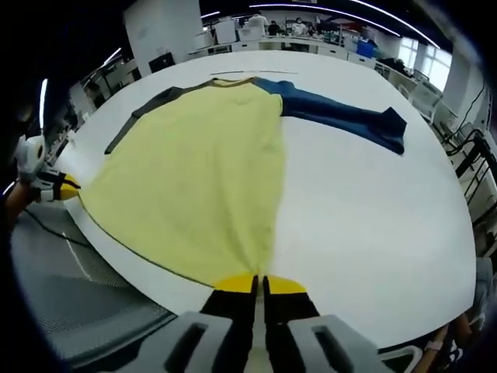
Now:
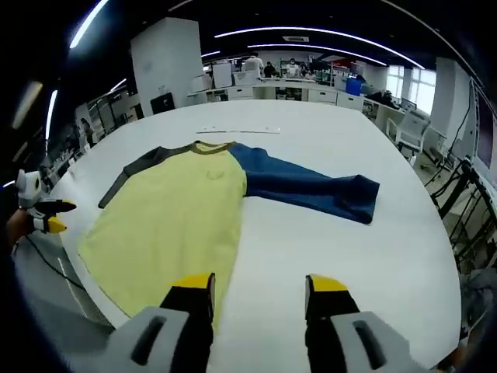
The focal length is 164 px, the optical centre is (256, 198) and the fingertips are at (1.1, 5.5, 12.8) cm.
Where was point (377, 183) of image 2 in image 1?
[404, 121]
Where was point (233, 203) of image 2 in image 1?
[270, 121]
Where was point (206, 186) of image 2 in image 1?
[235, 111]
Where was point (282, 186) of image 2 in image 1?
[317, 110]
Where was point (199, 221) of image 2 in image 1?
[234, 138]
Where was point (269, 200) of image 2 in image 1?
[307, 120]
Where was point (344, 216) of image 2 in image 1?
[379, 143]
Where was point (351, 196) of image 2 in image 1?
[383, 127]
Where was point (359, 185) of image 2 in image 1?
[391, 116]
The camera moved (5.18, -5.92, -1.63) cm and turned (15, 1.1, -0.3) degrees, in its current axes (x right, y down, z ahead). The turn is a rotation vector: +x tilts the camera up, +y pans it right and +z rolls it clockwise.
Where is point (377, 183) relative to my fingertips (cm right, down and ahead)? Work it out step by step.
Same point in image 1: (404, 121)
Lens distortion: too large to triangulate
Depth by eye ≈ 23.1 cm
Right of the camera ≈ 21.2 cm
Down from the camera ≈ -2.7 cm
From the fingertips = (right, down, depth) − fingertips = (21.2, -2.7, 23.1) − (1.1, 5.5, 12.8) = (20.1, -8.2, 10.3) cm
If I closed now, would that point be between the fingertips? no
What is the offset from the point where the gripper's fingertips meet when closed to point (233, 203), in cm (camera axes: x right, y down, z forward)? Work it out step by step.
Same point in image 1: (270, 121)
Lens distortion: too large to triangulate
Depth by eye ≈ 25.5 cm
Right of the camera = (x − centre x) × depth / focal length = (233 − 256) × 25.5 / 164 = -3.6 cm
Down from the camera = (y − centre y) × depth / focal length = (203 − 198) × 25.5 / 164 = 0.8 cm
From the fingertips = (right, down, depth) − fingertips = (-3.6, 0.8, 25.5) − (1.1, 5.5, 12.8) = (-4.7, -4.7, 12.7) cm
If I closed now, would that point be between the fingertips? no
